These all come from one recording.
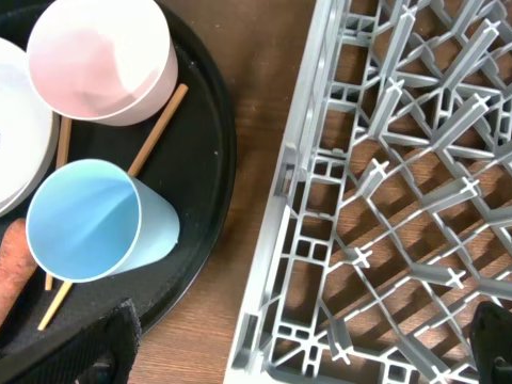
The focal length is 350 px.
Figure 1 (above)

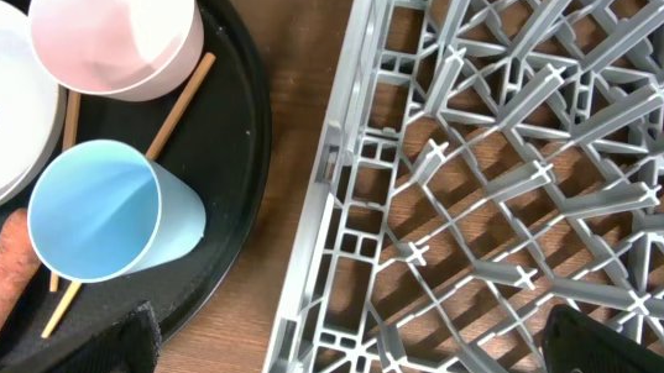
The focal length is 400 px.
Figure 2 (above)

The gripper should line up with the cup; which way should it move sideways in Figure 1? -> left
